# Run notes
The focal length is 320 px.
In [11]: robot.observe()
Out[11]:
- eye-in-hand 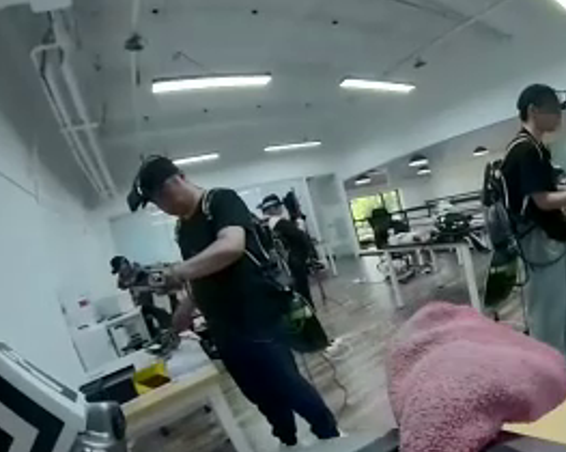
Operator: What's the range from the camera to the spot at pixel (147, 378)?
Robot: The depth is 4.2 feet.
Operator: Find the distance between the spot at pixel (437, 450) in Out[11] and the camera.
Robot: 0.2 feet or so.
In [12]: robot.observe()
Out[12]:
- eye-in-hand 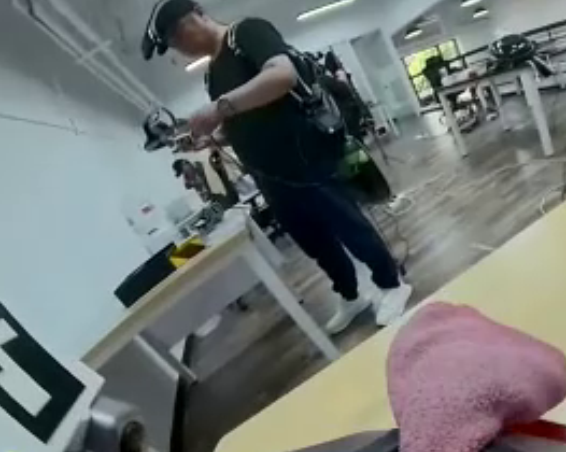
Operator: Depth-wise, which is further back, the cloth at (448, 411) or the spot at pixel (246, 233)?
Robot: The spot at pixel (246, 233) is deeper.
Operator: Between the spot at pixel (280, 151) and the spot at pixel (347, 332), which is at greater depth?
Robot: The more distant is the spot at pixel (347, 332).
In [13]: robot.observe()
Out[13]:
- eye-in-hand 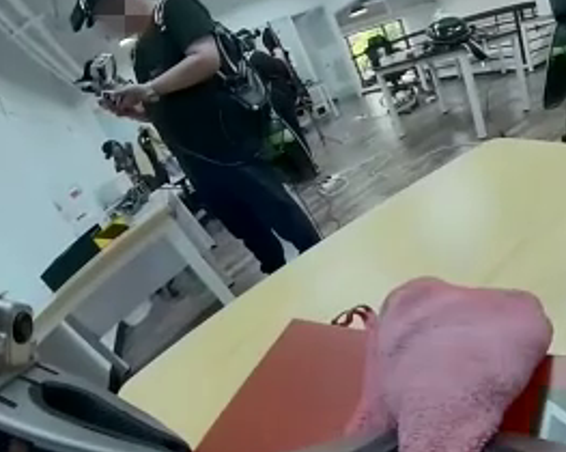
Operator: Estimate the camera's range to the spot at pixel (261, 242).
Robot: Approximately 5.6 feet.
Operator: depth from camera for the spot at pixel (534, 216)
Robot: Somewhere near 0.7 feet.
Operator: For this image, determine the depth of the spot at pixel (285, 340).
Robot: Around 0.7 feet.
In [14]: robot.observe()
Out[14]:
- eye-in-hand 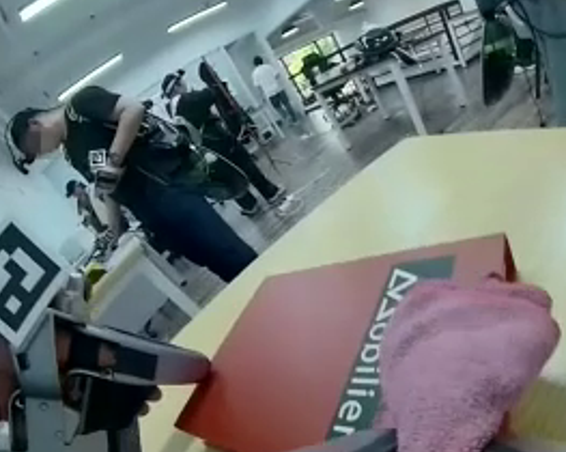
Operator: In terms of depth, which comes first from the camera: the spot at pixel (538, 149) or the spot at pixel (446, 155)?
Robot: Should be the spot at pixel (538, 149).
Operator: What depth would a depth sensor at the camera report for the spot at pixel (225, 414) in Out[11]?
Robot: About 4.1 feet from the camera.
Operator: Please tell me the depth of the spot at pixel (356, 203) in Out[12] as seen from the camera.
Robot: Looks like 4.7 feet.
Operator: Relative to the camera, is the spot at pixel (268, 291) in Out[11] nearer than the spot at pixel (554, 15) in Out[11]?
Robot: yes
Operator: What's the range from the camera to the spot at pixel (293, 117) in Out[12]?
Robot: 4.1 feet from the camera.
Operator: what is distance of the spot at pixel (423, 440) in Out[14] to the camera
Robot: 0.2 feet.
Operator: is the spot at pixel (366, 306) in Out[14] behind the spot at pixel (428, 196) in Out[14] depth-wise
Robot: no
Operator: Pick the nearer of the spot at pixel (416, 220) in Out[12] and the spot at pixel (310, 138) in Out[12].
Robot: The spot at pixel (310, 138) in Out[12] sits closer.
